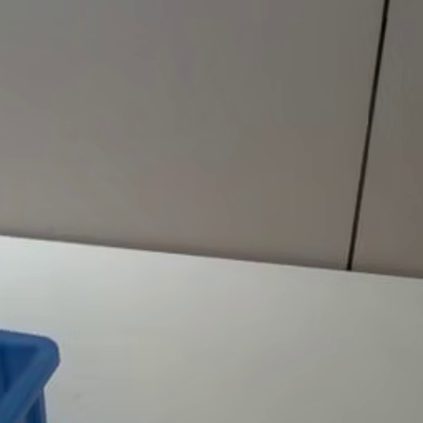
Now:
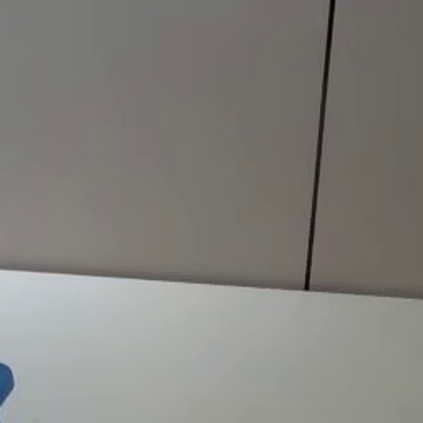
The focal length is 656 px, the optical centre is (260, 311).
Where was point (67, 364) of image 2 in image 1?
[108, 338]
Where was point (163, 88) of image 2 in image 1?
[211, 56]
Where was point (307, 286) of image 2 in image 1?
[350, 264]
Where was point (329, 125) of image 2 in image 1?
[382, 98]
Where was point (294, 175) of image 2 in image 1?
[343, 150]
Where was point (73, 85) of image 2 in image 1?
[119, 51]
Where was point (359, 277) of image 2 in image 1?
[405, 258]
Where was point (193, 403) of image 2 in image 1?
[236, 384]
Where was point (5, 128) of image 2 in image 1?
[49, 95]
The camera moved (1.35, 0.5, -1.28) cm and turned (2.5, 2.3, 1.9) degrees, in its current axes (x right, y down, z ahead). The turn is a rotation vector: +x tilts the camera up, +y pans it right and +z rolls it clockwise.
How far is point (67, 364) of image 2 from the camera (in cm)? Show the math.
Same point in image 1: (108, 338)
Lens distortion: small
With the camera's turn undone = (108, 338) rotated by (-2.5, -2.3, -1.9) degrees = (81, 373)
Parallax in x = 81 − 67 = 14 px
Pixels from centre = 81 − 260 = -179 px
Depth = (focal length × move right − pixels from centre × move ahead) ÷ parallax = (656 × 1.35 − (-179) × (-1.28)) ÷ 14 = (885.6 − 229.12) ÷ 14 = 656.48 ÷ 14 = 46.9 cm
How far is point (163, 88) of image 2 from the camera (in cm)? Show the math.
Same point in image 1: (211, 56)
Lens distortion: small
With the camera's turn undone = (211, 56) rotated by (-2.5, -2.3, -1.9) degrees = (178, 90)
Parallax in x = 178 − 163 = 15 px
Pixels from centre = 178 − 260 = -82 px
Depth = (focal length × move right − pixels from centre × move ahead) ÷ parallax = (656 × 1.35 − (-82) × (-1.28)) ÷ 15 = (885.6 − 104.96) ÷ 15 = 780.64 ÷ 15 = 52.0 cm
